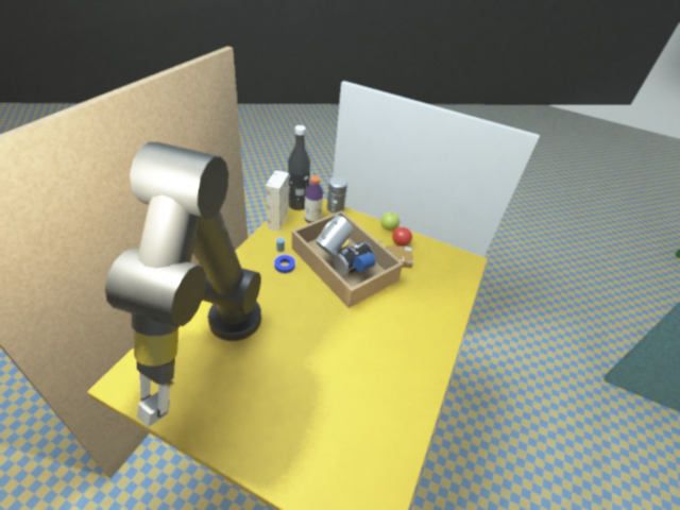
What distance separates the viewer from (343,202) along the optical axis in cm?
146.5

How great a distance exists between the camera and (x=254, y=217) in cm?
286.9

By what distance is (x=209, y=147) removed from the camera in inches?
56.12

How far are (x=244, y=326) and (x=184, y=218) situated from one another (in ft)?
1.53

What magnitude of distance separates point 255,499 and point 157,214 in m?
1.40

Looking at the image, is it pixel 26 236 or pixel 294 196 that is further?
pixel 294 196

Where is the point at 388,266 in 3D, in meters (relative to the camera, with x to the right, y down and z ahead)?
(0.150, 0.035, 1.272)

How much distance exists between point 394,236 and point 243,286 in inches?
23.11

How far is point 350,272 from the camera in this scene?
4.038 ft

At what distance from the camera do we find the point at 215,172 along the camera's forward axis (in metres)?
0.67

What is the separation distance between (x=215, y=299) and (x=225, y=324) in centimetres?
10.7

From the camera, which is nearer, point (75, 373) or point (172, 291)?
point (172, 291)

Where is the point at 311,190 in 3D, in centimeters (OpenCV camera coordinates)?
(-9.3, -21.2, 134.9)

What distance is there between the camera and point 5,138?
834mm

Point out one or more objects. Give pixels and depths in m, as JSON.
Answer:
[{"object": "block", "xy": [150, 410], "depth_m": 0.758}, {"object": "box", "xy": [402, 255], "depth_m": 1.319}, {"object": "bottle", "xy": [313, 201], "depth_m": 1.366}, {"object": "can", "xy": [337, 194], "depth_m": 1.428}]

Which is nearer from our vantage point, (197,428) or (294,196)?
(197,428)

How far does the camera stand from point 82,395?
1299mm

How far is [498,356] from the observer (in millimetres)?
2202
